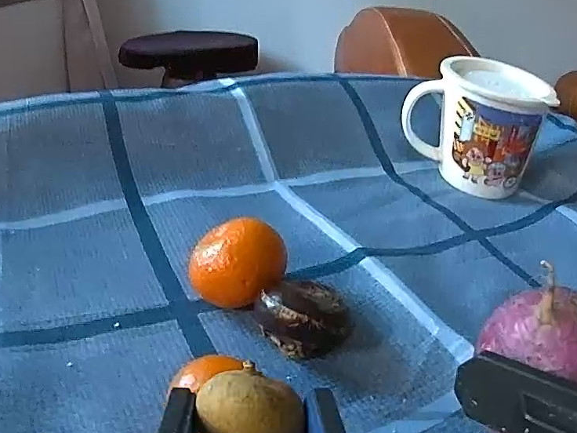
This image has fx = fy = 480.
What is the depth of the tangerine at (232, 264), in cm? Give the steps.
True size ~ 4.7 cm
Endpoints: (198, 293), (275, 230)
Size in the image = sqrt((275 - 198)**2 + (293 - 230)**2) = 99 px
Depth = focal length * true size / size in the image = 480 * 4.7 / 99 = 22.8 cm
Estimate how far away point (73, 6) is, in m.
1.963
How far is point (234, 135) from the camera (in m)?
0.354
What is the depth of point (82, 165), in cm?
31.6
